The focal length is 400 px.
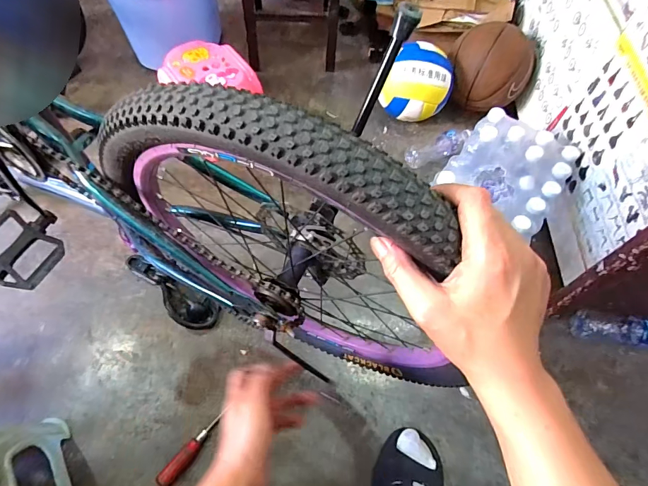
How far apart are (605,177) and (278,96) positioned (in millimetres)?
927

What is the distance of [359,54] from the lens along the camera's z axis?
1351 mm

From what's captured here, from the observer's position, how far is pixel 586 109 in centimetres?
86.7

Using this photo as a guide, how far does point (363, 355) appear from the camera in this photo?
1.966 ft

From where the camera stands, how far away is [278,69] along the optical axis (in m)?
1.30

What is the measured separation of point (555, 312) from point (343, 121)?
29.78 inches

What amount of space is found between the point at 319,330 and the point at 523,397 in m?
0.41

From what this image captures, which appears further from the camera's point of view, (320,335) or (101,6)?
(101,6)

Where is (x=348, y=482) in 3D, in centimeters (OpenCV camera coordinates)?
(4.5, 43.2, 71.6)

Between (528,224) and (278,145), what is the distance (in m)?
0.65

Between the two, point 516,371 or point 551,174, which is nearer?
point 516,371

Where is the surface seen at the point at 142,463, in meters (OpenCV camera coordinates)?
(-0.328, 0.398, 0.718)

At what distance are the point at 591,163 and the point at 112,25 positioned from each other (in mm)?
1446

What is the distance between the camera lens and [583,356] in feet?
2.74

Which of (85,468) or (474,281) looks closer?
(474,281)

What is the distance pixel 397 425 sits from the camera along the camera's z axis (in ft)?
2.53

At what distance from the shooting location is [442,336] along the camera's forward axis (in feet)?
0.87

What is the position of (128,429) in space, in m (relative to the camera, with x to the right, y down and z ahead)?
(-0.368, 0.351, 0.746)

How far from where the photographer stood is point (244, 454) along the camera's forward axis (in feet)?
1.28

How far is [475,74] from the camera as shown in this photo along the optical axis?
106.7 cm

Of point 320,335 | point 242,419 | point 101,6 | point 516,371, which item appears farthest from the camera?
point 101,6

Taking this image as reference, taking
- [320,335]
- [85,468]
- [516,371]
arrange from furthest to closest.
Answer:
1. [85,468]
2. [320,335]
3. [516,371]

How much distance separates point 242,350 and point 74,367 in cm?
34.2
